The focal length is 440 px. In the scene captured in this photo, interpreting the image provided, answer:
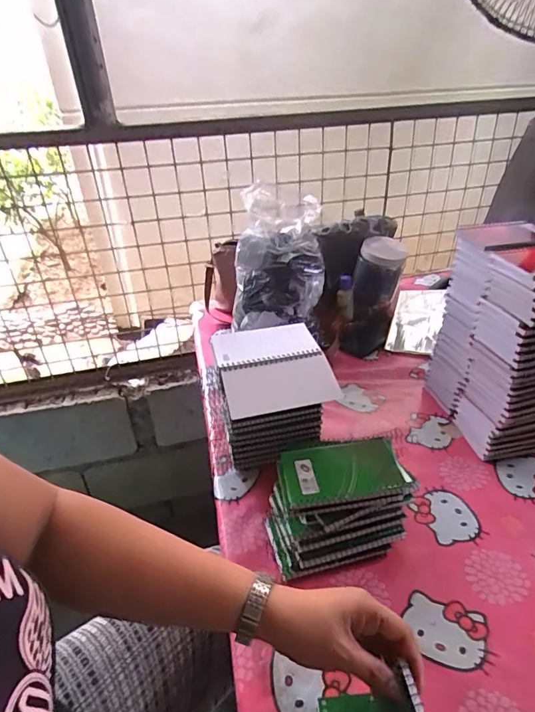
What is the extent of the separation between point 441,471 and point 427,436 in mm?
71

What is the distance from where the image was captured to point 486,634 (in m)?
0.44

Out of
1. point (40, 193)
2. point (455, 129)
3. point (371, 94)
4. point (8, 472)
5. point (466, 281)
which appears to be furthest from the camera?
point (371, 94)

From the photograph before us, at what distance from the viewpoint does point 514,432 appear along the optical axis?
1.964ft

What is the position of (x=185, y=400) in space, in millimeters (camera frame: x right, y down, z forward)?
(-217, 117, 1161)

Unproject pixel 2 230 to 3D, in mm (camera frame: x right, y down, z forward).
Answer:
(-546, -258, 924)

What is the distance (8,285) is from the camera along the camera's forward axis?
0.98 m

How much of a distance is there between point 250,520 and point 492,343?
38.5 centimetres

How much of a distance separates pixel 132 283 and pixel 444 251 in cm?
80.8

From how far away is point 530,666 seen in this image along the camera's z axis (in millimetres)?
411

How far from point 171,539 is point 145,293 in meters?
0.76

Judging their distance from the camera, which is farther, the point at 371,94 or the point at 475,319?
the point at 371,94

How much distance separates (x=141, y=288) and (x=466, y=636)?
0.91 meters

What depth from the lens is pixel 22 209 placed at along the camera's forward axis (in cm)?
91.3

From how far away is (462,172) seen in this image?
109.5 centimetres

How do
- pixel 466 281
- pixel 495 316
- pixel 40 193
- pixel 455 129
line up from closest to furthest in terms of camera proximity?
pixel 495 316 → pixel 466 281 → pixel 40 193 → pixel 455 129

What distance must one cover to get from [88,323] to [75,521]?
76.0cm

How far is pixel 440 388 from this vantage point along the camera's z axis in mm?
731

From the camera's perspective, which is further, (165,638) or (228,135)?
(228,135)

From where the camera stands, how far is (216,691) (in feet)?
1.65

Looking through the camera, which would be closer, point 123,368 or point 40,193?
point 40,193

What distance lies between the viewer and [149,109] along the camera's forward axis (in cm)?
217.7

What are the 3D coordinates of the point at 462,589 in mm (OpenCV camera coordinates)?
(216, 258, 475)
